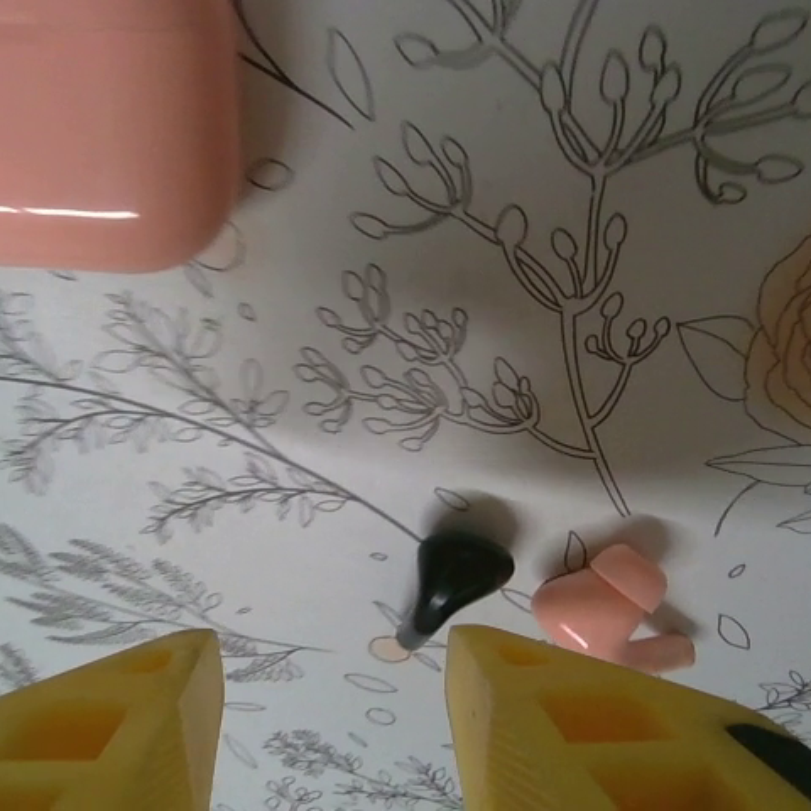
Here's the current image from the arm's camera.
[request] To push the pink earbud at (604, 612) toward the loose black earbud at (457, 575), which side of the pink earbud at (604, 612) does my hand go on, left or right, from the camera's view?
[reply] Right
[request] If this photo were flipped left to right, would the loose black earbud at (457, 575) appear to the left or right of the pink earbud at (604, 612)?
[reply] Right
